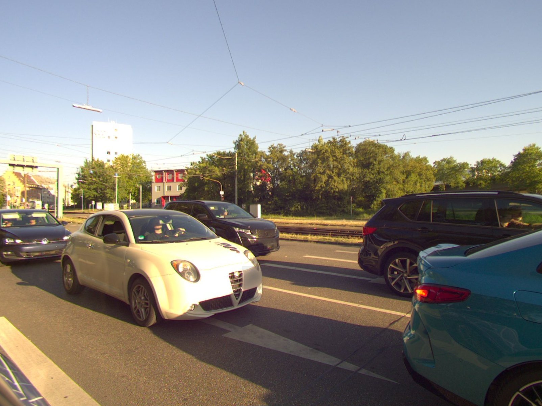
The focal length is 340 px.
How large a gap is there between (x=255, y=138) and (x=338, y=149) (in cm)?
1883

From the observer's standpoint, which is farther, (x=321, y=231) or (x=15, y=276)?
(x=321, y=231)

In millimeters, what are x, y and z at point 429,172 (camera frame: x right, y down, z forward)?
(28725, -5328, 60649)

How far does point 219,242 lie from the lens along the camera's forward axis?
4914mm

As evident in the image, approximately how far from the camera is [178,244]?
4.53 m

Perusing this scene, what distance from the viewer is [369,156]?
1861 inches

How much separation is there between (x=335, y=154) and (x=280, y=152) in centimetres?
1292

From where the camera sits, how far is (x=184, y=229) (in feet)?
20.5

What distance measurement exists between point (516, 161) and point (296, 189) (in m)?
52.6

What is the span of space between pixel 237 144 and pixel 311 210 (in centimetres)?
2199

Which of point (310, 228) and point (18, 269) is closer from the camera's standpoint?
point (18, 269)

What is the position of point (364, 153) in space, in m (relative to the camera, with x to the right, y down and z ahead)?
(13.38, -6.90, 48.07)

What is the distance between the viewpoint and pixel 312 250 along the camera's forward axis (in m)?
11.6

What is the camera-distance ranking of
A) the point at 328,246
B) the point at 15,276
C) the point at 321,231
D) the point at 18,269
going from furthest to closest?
the point at 321,231, the point at 328,246, the point at 18,269, the point at 15,276

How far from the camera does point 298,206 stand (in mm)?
50307

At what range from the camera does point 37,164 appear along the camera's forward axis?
120 ft

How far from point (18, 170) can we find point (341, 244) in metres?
37.6

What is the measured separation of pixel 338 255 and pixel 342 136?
39.6m

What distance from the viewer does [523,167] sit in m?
71.2

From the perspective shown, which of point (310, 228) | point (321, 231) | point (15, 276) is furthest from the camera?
point (310, 228)

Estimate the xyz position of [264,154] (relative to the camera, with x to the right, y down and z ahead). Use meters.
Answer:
(-1.06, -7.86, 56.42)

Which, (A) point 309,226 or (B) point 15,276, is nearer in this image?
(B) point 15,276

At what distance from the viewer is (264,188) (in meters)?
60.0
